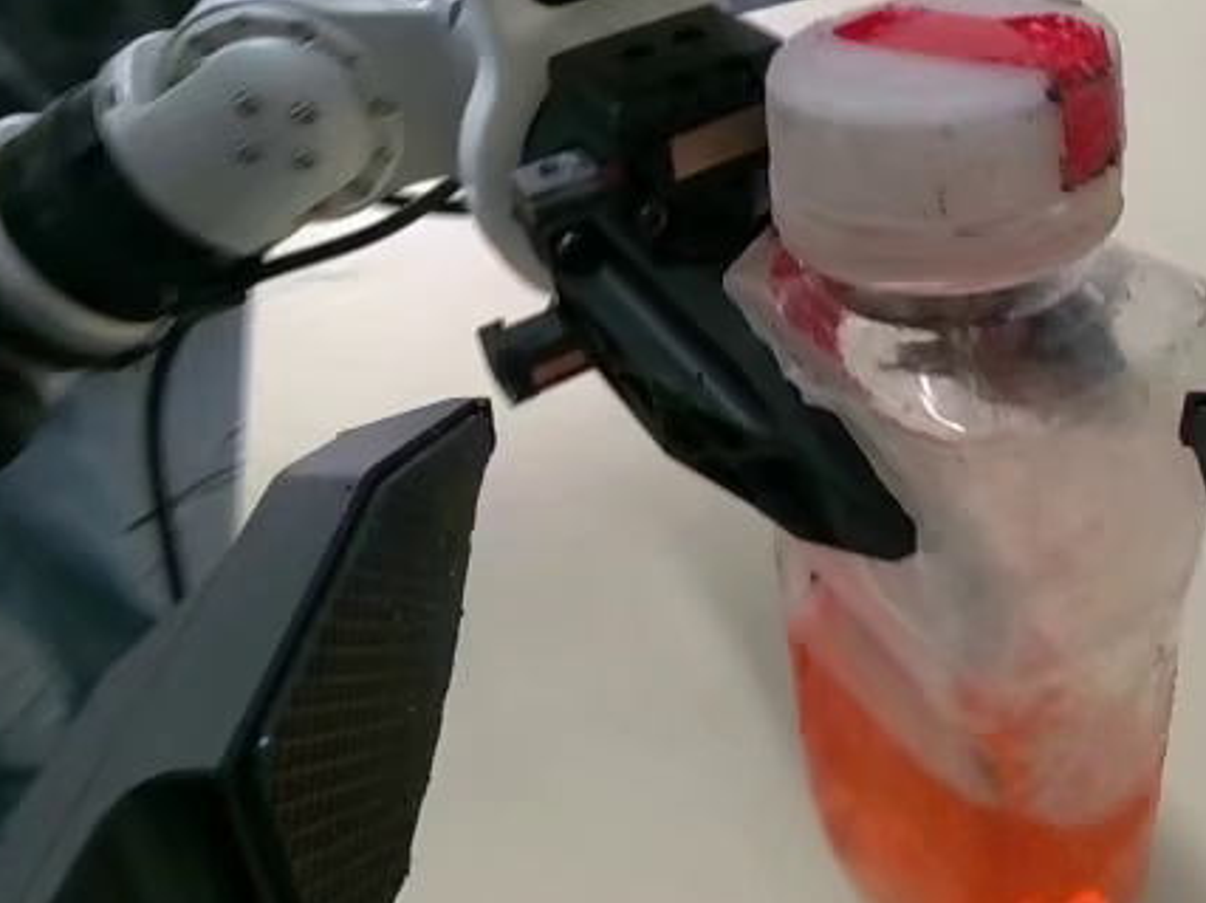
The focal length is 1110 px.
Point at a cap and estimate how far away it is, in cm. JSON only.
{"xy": [947, 128], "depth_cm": 10.4}
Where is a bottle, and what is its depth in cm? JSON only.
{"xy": [941, 286], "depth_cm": 11.4}
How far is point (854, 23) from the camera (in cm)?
12.6
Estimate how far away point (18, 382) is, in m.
0.292
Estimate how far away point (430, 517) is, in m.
0.086
